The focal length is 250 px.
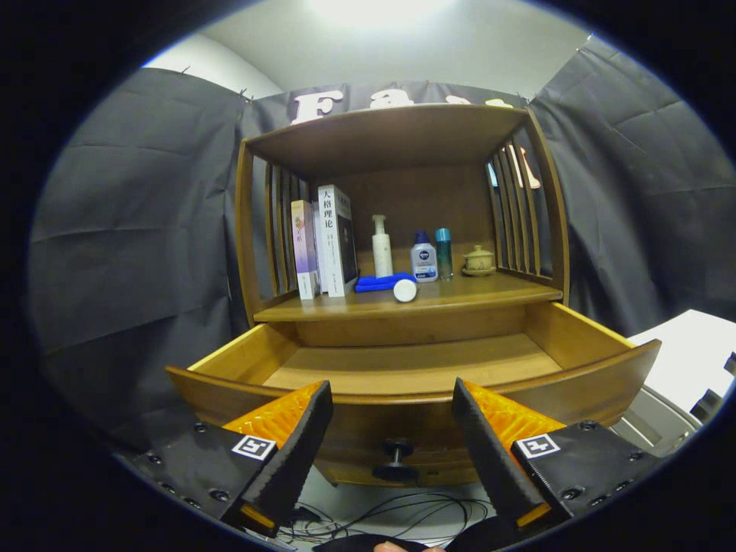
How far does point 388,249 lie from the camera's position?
618 mm

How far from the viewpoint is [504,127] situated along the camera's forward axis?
0.378 meters

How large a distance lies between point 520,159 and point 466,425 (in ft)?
1.805

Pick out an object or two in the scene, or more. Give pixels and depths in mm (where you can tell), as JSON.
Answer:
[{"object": "drawer", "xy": [412, 364], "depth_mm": 393}, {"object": "countertop", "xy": [483, 290]}]

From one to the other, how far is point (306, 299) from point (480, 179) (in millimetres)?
613

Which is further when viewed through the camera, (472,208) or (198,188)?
(198,188)

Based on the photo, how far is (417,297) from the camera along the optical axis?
0.449 meters

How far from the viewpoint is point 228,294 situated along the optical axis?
916 millimetres

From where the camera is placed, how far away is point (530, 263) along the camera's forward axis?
1.565ft

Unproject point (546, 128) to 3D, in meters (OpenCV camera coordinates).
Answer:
(1.079, -1.115, 1.007)

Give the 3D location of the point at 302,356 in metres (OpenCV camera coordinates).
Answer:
(-0.137, 0.184, 0.475)

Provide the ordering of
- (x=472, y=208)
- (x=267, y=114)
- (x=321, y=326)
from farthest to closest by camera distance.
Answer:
(x=267, y=114), (x=472, y=208), (x=321, y=326)

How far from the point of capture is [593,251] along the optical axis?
2.427 feet

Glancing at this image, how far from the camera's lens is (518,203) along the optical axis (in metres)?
0.459

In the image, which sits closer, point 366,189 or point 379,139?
point 379,139

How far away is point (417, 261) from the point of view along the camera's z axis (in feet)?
1.943

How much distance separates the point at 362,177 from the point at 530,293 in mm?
588

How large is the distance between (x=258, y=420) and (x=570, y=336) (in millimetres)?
375
